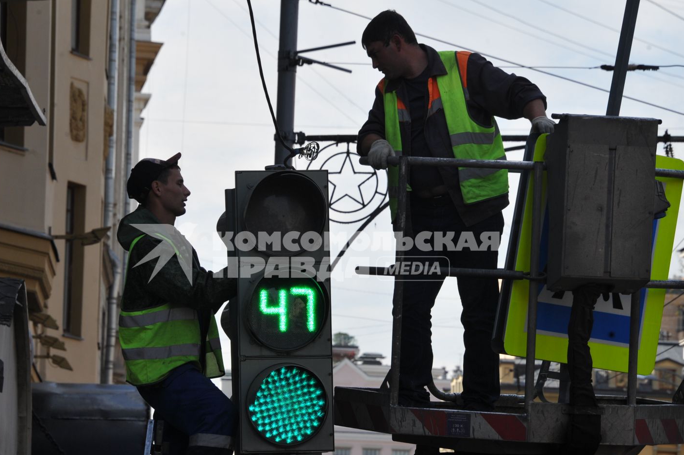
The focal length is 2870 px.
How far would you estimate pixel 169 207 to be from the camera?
13.5 metres

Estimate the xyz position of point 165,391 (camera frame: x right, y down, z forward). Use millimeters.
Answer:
(-781, 725, 12694)

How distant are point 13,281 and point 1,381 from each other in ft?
4.79

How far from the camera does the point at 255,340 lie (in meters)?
10.9

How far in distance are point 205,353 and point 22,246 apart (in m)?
23.3

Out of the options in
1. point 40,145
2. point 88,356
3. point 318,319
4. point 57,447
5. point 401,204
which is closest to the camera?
point 318,319

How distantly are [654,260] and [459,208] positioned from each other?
1.10m

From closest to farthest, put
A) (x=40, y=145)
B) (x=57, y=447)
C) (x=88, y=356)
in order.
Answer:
(x=57, y=447) → (x=40, y=145) → (x=88, y=356)

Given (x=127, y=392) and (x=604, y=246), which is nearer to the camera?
(x=604, y=246)

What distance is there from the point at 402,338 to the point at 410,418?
1.06 m

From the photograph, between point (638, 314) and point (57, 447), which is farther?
point (57, 447)

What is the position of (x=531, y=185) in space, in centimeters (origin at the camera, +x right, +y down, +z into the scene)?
(88, -19, 1331)

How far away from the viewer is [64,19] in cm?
4396

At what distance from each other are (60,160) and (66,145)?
0.81 ft

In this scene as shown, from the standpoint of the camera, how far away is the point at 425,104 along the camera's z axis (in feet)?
48.3

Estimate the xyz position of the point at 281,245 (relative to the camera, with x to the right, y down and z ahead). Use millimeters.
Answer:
(-233, 71, 11117)

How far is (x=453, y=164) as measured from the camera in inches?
522

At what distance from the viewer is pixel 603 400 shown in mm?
14377

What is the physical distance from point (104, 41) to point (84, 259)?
168 inches

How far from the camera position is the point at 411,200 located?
14430 millimetres

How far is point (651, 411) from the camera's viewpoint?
13.6 meters

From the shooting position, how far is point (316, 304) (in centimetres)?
1102

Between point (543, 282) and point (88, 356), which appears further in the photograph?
point (88, 356)
